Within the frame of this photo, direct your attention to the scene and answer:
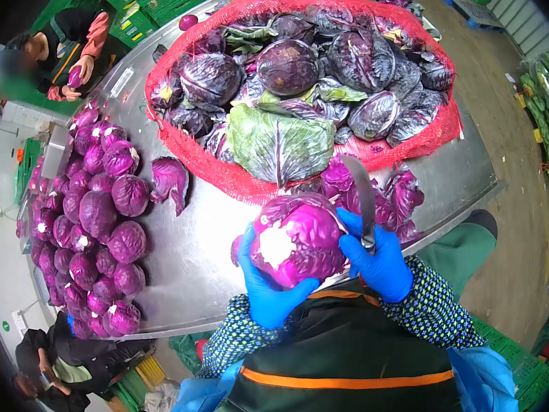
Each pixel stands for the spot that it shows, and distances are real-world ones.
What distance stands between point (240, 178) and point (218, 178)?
49 millimetres

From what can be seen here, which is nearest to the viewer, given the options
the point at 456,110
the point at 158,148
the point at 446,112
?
the point at 446,112

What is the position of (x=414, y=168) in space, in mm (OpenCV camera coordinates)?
(351, -95, 443)

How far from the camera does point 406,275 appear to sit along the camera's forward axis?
0.710ft

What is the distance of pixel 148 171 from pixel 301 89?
49.7 centimetres

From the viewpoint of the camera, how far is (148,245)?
1.847 feet

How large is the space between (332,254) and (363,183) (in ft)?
0.288

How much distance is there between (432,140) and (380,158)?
126 mm

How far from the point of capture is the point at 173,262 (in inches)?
21.35

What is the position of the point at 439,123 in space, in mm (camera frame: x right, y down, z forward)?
(341, -171, 316)

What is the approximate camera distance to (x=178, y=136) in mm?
401

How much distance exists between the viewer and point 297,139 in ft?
1.147

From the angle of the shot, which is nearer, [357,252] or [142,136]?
[357,252]

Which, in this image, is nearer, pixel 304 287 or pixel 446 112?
pixel 304 287

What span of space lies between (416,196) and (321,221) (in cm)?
34.0

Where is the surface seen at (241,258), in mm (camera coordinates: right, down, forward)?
(-41, 66, 260)

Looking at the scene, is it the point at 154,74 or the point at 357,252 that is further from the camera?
the point at 154,74

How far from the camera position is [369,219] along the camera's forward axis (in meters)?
0.197

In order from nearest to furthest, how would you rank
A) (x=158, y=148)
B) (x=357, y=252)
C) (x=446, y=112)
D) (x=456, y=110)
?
(x=357, y=252)
(x=446, y=112)
(x=456, y=110)
(x=158, y=148)

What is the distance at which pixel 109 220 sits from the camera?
0.427 meters

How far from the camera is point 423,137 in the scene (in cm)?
32.2

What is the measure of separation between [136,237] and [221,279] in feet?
0.850

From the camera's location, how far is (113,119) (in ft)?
2.035
